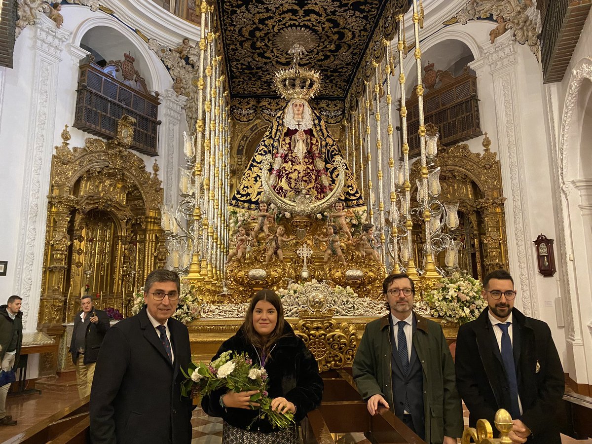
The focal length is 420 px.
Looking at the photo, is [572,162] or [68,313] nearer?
[572,162]

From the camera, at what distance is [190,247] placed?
23.4 feet

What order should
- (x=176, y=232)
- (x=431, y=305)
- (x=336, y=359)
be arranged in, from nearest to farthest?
(x=336, y=359) < (x=431, y=305) < (x=176, y=232)

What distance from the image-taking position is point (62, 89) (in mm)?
10047

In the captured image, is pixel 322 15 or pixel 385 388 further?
pixel 322 15

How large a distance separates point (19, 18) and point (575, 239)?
12.0m

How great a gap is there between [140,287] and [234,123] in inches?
224

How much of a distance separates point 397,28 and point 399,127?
15.5 ft

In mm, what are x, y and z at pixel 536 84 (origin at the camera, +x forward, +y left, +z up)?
(9758, -5519, 3159)

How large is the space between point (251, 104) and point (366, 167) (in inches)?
156

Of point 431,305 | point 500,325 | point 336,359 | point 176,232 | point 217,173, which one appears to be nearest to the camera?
point 500,325

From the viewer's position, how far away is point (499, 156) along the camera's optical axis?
34.2 ft

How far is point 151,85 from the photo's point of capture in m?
12.8

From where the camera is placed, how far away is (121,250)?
1175cm

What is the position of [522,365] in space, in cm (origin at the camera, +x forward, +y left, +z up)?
(244, -130, -82)

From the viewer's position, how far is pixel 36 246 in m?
9.15

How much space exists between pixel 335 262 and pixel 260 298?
490cm

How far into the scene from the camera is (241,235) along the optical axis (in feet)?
23.8

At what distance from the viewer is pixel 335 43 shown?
9.23 m

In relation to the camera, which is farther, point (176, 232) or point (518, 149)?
point (518, 149)

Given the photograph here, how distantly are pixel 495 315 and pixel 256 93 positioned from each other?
10655 millimetres

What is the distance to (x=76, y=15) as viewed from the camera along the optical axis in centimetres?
1038

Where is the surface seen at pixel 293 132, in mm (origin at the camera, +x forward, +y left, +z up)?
(8234, 43, 1738)
